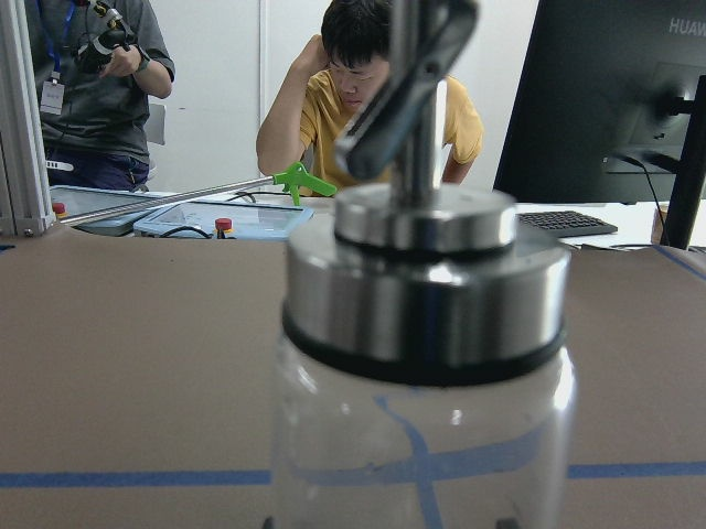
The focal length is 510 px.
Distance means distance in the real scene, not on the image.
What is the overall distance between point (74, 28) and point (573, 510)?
1766mm

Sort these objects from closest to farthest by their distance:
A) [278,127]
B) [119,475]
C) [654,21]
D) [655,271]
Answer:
[119,475], [655,271], [654,21], [278,127]

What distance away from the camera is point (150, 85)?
1.54m

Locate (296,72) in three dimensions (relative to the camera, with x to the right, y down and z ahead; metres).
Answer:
(-0.127, -0.418, 1.115)

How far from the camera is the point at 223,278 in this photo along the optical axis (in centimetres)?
51.8

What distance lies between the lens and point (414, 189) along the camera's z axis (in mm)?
251

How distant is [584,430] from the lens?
322 mm

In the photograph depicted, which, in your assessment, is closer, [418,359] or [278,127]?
[418,359]

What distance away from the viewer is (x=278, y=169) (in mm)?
1152

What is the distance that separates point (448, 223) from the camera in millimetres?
234

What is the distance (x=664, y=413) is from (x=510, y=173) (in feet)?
1.53

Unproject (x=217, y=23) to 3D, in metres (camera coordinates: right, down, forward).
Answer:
(-0.604, -1.060, 2.256)

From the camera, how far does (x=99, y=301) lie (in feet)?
1.49

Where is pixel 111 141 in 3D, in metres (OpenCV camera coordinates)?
(-0.734, -0.368, 1.543)

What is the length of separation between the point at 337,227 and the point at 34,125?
1.539 feet

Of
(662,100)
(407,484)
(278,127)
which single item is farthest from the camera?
(278,127)

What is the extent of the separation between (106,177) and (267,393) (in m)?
1.41

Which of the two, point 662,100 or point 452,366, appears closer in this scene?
point 452,366

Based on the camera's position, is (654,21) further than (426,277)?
Yes

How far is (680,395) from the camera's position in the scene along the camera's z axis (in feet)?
1.20

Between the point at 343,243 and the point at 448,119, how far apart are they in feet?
3.80

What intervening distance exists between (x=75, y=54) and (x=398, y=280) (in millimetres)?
1660

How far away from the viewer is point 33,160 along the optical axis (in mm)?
558
